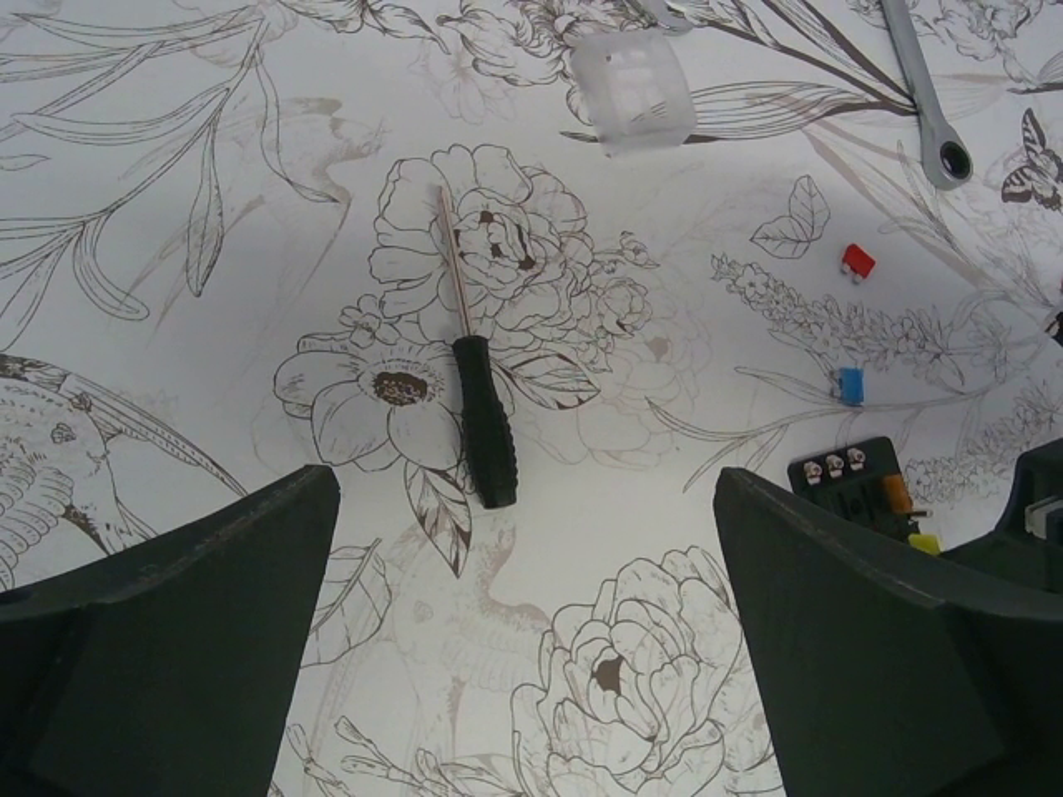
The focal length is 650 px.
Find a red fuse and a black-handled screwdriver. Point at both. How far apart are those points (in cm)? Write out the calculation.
Red fuse: at (857, 264), depth ~ 37.5 cm
Black-handled screwdriver: at (485, 424), depth ~ 27.3 cm
Difference across the image ~ 22.6 cm
Depth difference = 37.5 - 27.3 = 10.2 cm
Straight-line distance = sqrt(difference across the image**2 + depth difference**2) = sqrt(22.6**2 + 10.2**2) = 24.8 cm
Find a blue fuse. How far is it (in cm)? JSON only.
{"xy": [851, 377], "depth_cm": 35.7}
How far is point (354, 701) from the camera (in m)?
0.25
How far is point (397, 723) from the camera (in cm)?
25.2
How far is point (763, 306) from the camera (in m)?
0.35
